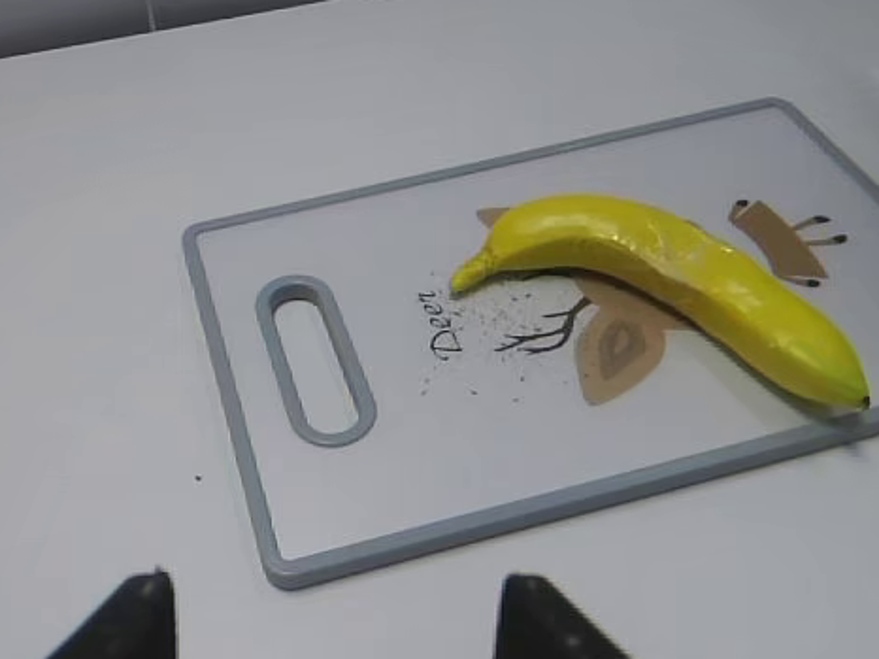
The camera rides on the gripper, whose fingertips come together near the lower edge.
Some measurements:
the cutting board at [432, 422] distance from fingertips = 30.0 centimetres
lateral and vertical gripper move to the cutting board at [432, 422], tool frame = right by 4.8 centimetres / down by 8.3 centimetres
